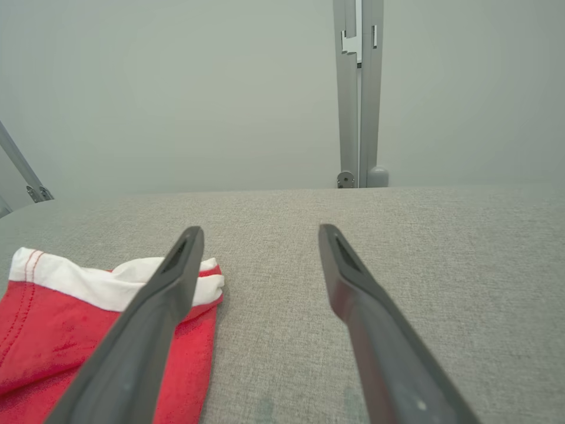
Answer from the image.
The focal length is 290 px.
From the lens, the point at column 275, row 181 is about 70 cm away.
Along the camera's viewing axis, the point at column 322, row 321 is 21 cm out.
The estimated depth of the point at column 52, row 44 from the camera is 60 cm.
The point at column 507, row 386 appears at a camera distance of 16 cm.
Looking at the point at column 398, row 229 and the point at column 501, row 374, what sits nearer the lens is the point at column 501, row 374.
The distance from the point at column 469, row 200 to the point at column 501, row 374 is 18 cm.
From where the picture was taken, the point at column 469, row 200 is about 31 cm away.
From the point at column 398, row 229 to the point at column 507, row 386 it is 14 cm.
